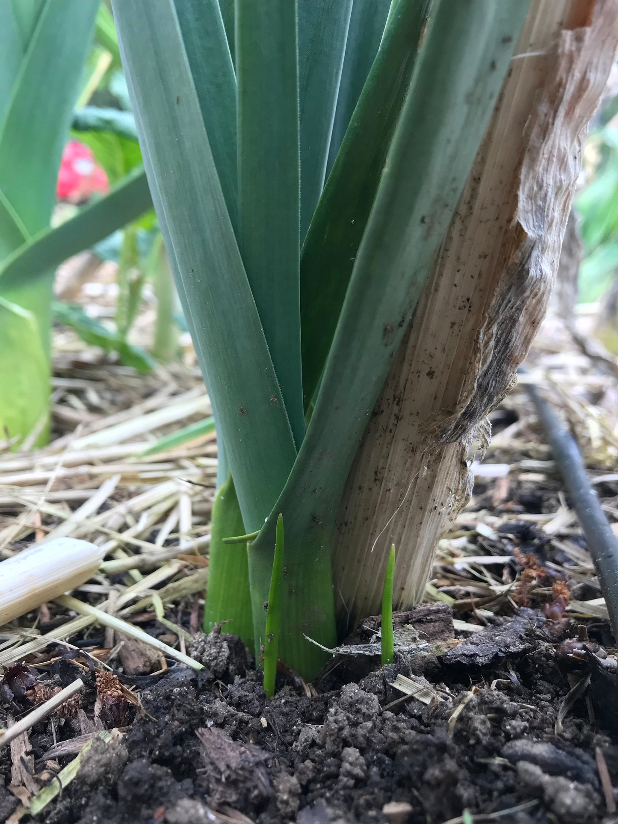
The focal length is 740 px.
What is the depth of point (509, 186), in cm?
19.2
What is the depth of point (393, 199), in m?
0.177
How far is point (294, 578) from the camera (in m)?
0.227
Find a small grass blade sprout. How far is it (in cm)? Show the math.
Position in the image: (273, 615)
Opposite edges: (267, 696), (280, 515)
Size in the image = sqrt((280 - 267)^2 + (696 - 515)^2) = 181 px
Physical size: about 5.3 cm
Depth = focal length * physical size / size in the image = 740 * 5.3 / 181 = 21.7 cm
